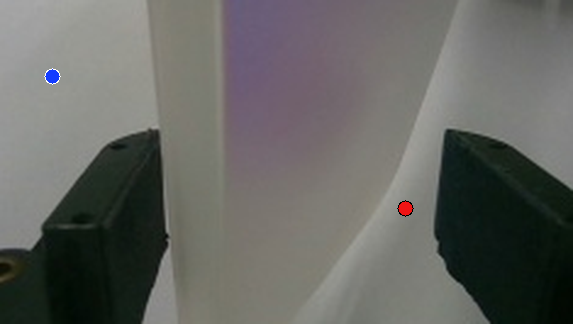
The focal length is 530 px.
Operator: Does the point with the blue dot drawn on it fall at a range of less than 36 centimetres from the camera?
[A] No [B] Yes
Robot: [B] Yes
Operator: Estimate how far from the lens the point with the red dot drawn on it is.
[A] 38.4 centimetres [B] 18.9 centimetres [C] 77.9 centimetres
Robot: [B] 18.9 centimetres
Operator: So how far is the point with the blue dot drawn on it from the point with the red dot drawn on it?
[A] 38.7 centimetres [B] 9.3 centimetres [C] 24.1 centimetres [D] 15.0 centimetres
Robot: [D] 15.0 centimetres
